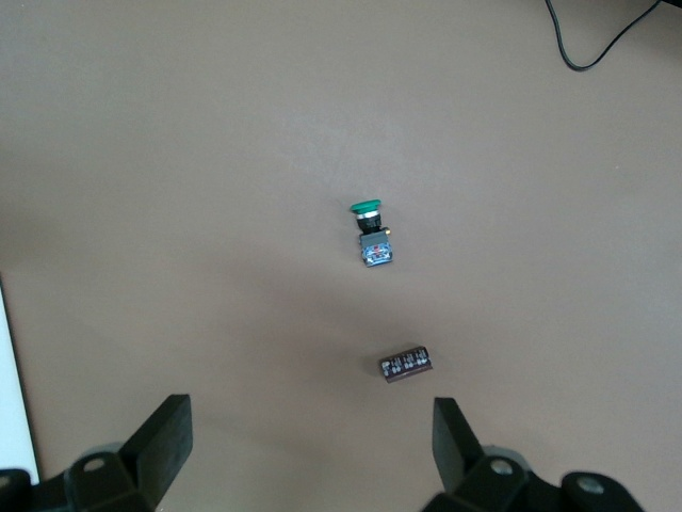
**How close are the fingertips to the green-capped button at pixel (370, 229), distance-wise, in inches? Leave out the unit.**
14.1

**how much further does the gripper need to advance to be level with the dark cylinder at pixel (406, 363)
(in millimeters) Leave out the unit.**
347

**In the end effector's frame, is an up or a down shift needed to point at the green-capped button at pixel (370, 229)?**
up

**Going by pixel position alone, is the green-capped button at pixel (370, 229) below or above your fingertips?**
above

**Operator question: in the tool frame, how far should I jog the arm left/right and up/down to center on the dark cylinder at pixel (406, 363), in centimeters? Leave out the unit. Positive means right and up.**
9.4, -11.5

